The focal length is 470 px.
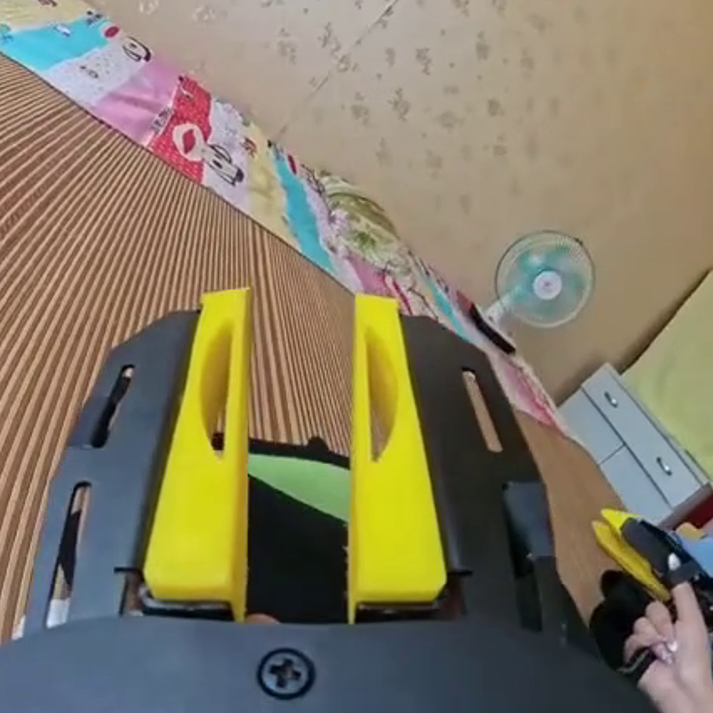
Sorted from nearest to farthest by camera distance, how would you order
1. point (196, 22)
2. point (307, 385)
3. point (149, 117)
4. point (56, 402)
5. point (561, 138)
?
point (56, 402)
point (307, 385)
point (149, 117)
point (196, 22)
point (561, 138)

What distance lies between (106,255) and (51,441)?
24.4 cm

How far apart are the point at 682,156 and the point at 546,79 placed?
89.7 centimetres

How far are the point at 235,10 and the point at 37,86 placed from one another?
0.952m

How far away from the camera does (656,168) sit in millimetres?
1831

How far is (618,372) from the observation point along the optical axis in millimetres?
2563

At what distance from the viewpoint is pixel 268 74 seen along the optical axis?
1341 millimetres

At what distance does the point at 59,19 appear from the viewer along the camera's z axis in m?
0.808

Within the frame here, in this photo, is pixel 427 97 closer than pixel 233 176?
No

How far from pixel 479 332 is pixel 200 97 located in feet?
4.044

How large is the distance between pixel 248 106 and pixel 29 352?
138.3 centimetres

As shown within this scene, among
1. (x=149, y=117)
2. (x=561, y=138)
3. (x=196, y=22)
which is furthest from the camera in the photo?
(x=561, y=138)

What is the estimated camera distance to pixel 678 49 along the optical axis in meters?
1.487

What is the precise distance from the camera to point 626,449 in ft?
7.275

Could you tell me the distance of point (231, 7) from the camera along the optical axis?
46.57 inches

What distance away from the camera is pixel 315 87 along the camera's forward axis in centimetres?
139.7

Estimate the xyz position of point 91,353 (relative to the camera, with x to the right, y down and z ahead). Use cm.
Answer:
(-21.0, 0.2, 33.8)

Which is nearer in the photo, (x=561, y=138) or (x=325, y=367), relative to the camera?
(x=325, y=367)

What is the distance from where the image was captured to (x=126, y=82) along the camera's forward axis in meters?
0.849

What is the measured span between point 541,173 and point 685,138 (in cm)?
84.7

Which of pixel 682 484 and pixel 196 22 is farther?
pixel 682 484

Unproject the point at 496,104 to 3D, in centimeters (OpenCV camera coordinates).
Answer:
(53.5, -91.1, 154.2)

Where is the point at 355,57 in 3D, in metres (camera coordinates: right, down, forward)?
(0.014, -0.981, 1.358)
